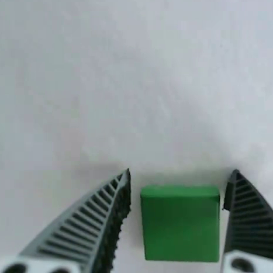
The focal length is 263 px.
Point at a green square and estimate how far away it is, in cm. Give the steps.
Location: (179, 223)
Edges: (142, 223), (219, 224)
Size in pixels = √((219 − 142)² + (224 − 223)²) = 77 px
Physical size ≈ 3.4 cm
Distance = focal length × physical size ÷ size in pixels = 263 × 3.4 ÷ 77 = 11.6 cm
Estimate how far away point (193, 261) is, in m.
0.12
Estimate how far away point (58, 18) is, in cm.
10.9
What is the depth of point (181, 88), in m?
0.11
